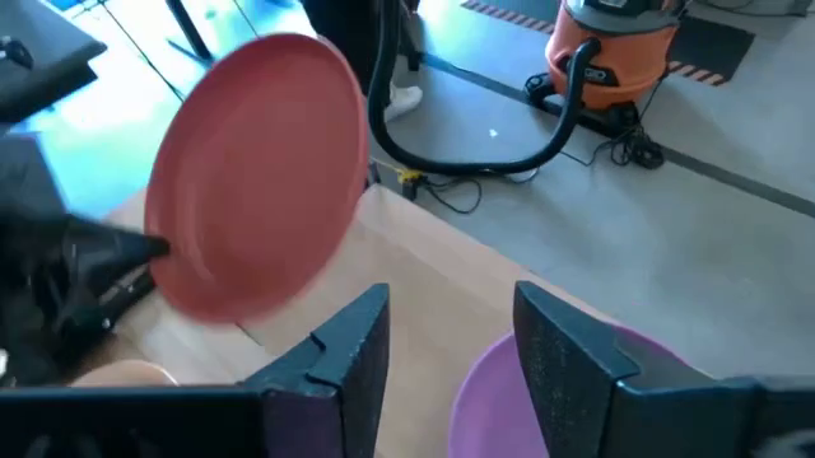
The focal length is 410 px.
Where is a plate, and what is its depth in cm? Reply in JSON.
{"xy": [259, 176], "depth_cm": 28.6}
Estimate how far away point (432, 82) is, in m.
2.06
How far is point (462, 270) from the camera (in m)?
0.38
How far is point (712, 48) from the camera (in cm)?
194.3
